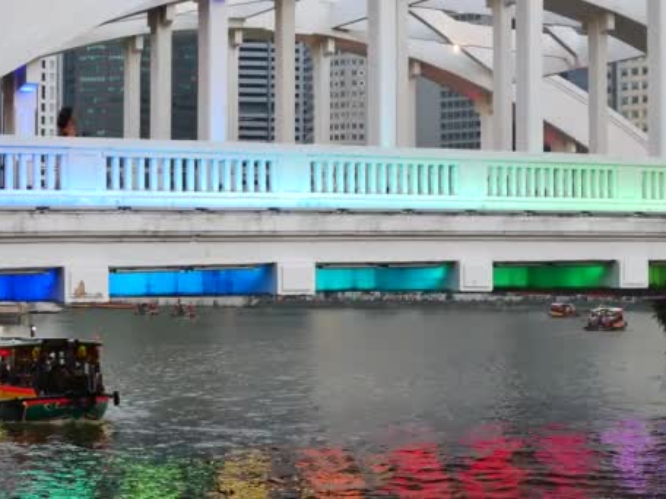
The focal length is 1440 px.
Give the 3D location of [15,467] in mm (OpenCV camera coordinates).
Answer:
(-10451, 7186, 46990)

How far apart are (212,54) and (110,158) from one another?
220 inches

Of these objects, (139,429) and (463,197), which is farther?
(139,429)

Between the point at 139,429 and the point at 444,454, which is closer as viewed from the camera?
the point at 444,454

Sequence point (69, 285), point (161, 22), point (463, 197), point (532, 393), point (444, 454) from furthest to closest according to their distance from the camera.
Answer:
point (532, 393), point (444, 454), point (161, 22), point (463, 197), point (69, 285)

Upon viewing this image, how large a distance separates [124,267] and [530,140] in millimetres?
10487

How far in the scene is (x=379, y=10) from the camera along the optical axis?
85.2 ft

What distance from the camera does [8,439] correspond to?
2145 inches

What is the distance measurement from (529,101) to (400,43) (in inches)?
129

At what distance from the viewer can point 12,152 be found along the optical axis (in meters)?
19.6

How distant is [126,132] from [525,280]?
17.1 metres

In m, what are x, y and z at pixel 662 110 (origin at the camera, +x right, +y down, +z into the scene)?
(6.84, -2.90, 30.00)

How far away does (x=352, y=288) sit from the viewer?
24001mm

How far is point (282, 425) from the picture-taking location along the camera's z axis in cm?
5731

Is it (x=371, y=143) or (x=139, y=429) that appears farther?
(x=139, y=429)

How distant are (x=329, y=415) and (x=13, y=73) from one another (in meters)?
28.2

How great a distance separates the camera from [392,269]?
24144mm

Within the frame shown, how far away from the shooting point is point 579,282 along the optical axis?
26.3 metres

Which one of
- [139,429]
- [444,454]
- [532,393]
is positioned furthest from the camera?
[532,393]

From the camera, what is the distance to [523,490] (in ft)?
133

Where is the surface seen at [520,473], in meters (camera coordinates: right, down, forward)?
(5.68, 6.79, 43.63)

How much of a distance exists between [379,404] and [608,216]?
41.7 m

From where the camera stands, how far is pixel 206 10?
26.2 metres
